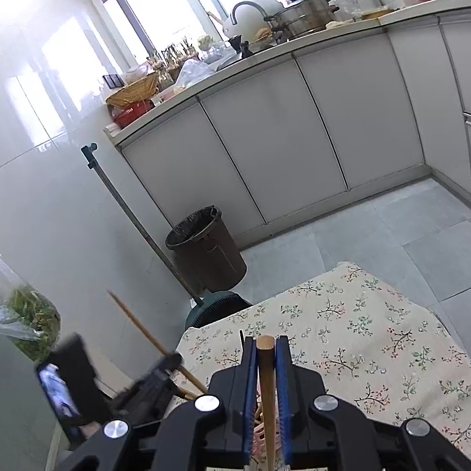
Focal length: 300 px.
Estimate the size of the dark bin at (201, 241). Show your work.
Actual size ≈ 36.9 cm
Edge pixels: (186, 218), (234, 286)
Size in pixels = √((234 − 186)² + (286 − 218)²) = 83 px
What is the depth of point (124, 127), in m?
0.994
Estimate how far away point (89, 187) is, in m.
0.836
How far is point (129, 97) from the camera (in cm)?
100.0
